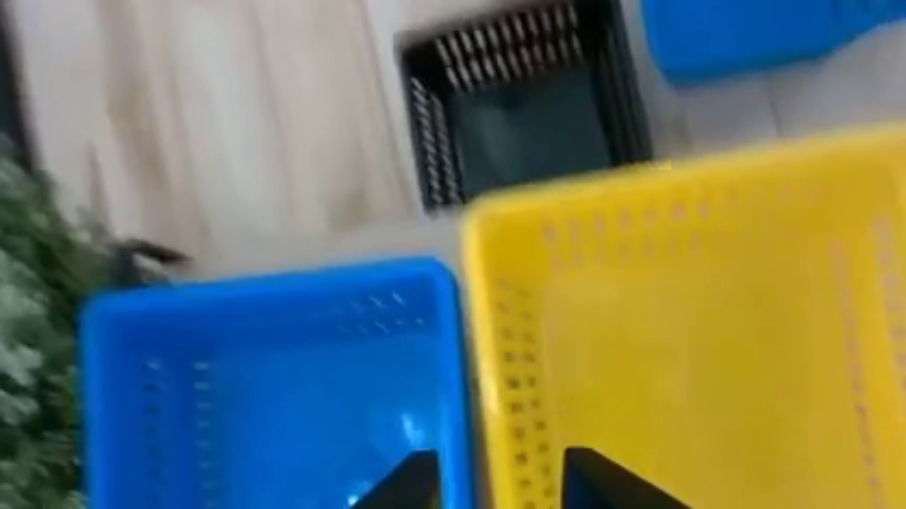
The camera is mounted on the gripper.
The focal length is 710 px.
(1) Q: lateral offset of the blue basket at (266, 427) from the end effector's fingertips. Give it in mm.
Solution: left: 73 millimetres
